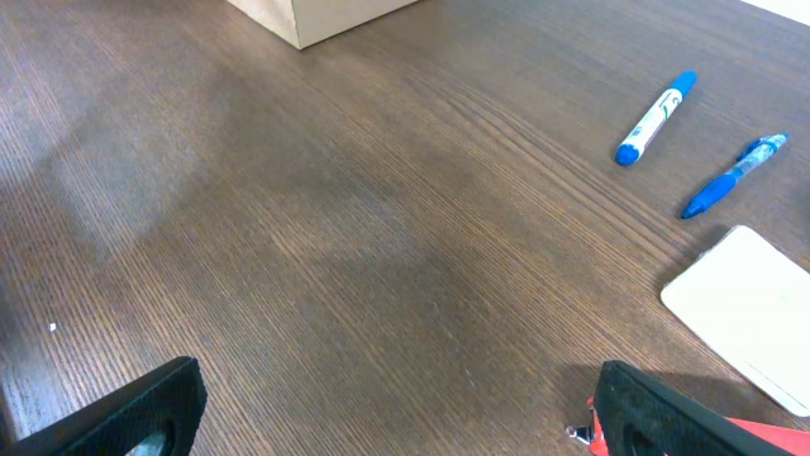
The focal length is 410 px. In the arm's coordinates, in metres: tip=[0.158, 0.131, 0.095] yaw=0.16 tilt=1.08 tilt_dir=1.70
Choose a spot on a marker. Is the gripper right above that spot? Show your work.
Marker: at (656, 118)
Where the gripper would land: (389, 453)
Error right in the picture: about 0.198 m
Error up in the picture: about 0.225 m
Picture right, in the arm's axes = (cos(yaw), sin(yaw)) = (cos(0.16), sin(0.16)) = (0.987, 0.159)
Picture up, in the arm's axes = (-sin(yaw), cos(yaw)) = (-0.159, 0.987)
Move = error right * picture right + error up * picture up = 0.198 * (0.987, 0.159) + 0.225 * (-0.159, 0.987) = (0.160, 0.254) m
Goal = tip + move = (0.158, 0.131) + (0.160, 0.254) = (0.318, 0.385) m
Distance to move = sqrt(0.160^2 + 0.254^2) = 0.300 m
Lined up (within 0.02 m)? 0.300 >= 0.02, so no
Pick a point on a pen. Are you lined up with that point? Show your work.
Pen: at (734, 175)
Where the gripper would land: (389, 453)
Error right in the picture: about 0.236 m
Error up in the picture: about 0.171 m
Picture right, in the arm's axes = (cos(yaw), sin(yaw)) = (cos(0.16), sin(0.16)) = (0.987, 0.159)
Picture up, in the arm's axes = (-sin(yaw), cos(yaw)) = (-0.159, 0.987)
Move = error right * picture right + error up * picture up = 0.236 * (0.987, 0.159) + 0.171 * (-0.159, 0.987) = (0.206, 0.206) m
Goal = tip + move = (0.158, 0.131) + (0.206, 0.206) = (0.364, 0.337) m
Distance to move = sqrt(0.206^2 + 0.206^2) = 0.291 m
Lined up (within 0.02 m)? 0.291 >= 0.02, so no
